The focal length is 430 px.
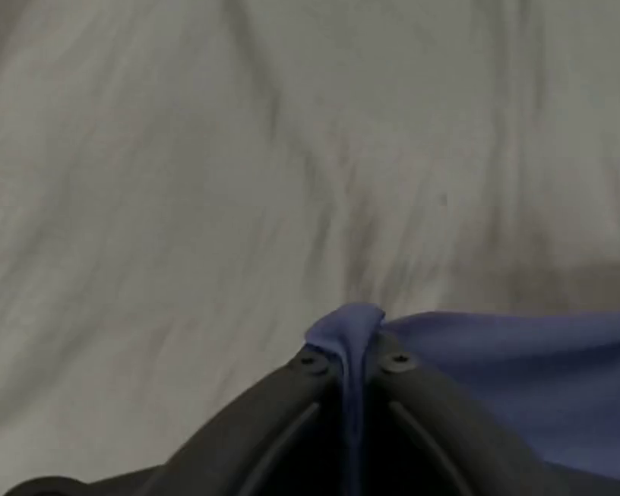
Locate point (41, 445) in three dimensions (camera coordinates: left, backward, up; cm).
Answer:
(12.7, -17.2, -10.0)

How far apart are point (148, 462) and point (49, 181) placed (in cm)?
15.1

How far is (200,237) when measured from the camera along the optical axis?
0.630 ft

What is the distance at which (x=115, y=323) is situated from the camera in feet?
0.608

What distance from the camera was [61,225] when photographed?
0.663 ft

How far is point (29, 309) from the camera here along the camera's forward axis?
0.627 ft

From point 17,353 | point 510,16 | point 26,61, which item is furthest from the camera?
point 26,61

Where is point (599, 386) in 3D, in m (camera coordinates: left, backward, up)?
(-0.120, -0.154, -0.065)

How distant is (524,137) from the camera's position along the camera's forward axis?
0.615ft

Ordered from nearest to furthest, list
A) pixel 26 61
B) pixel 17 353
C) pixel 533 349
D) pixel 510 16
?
pixel 533 349 → pixel 17 353 → pixel 510 16 → pixel 26 61

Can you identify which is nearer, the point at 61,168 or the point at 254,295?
the point at 254,295

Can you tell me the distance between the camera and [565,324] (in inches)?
6.19

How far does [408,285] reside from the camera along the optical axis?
17.6cm

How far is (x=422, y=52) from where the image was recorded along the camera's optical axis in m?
0.207

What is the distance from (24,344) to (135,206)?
0.092m

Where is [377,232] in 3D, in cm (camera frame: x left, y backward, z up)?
(-2.9, -18.4, 0.7)

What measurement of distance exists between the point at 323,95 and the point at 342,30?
46mm

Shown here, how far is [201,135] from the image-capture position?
0.207 m

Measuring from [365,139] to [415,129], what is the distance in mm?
25

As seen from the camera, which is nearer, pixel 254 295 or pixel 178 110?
pixel 254 295

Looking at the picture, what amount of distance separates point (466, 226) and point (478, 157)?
0.035 metres

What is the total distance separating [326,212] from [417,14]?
131 millimetres

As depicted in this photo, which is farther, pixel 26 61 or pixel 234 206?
pixel 26 61
